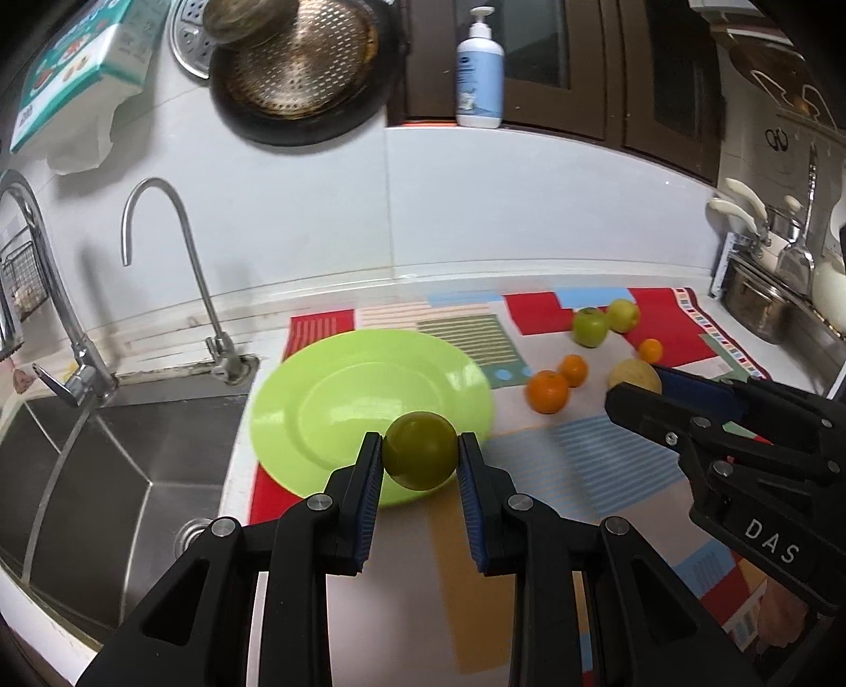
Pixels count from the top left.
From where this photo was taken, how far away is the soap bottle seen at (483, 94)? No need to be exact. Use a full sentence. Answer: In camera coordinates, the soap bottle seen at (483, 94) has a depth of 299 millimetres.
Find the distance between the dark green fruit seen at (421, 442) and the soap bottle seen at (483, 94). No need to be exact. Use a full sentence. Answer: The dark green fruit seen at (421, 442) and the soap bottle seen at (483, 94) sit about 413 millimetres from each other.
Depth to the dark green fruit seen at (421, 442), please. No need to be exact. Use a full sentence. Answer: Relative to the camera, the dark green fruit seen at (421, 442) sits at a depth of 108 millimetres.
